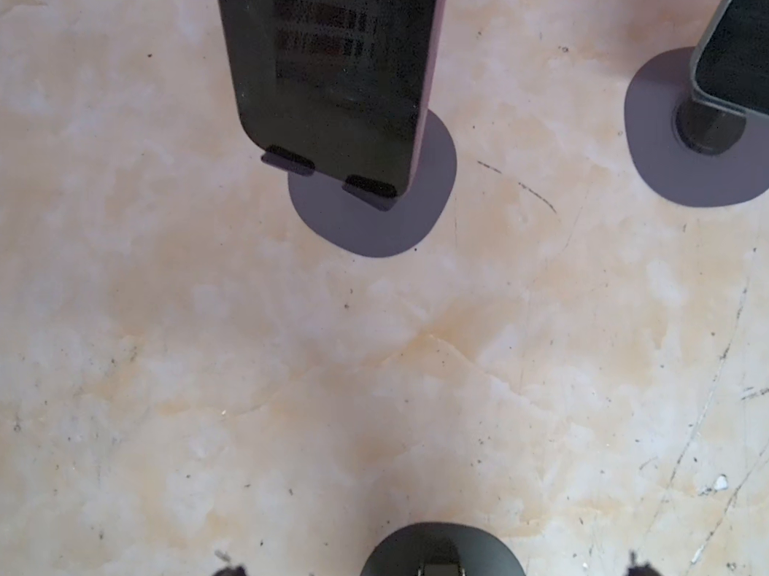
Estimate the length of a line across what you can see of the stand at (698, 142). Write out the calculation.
True size: about 8.5 cm
Edge pixels: (630, 82), (758, 195)
Size in the image = sqrt((758 - 630)^2 + (195 - 82)^2) = 171 px
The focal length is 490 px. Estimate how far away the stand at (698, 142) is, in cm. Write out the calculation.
Distance = focal length * true size / size in the image = 490 * 8.5 / 171 = 24.4 cm
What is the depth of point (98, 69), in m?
0.263
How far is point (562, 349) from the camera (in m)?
0.245
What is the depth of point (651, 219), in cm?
25.3
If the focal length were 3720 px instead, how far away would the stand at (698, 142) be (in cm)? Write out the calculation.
Distance = focal length * true size / size in the image = 3720 * 8.5 / 171 = 184.9 cm
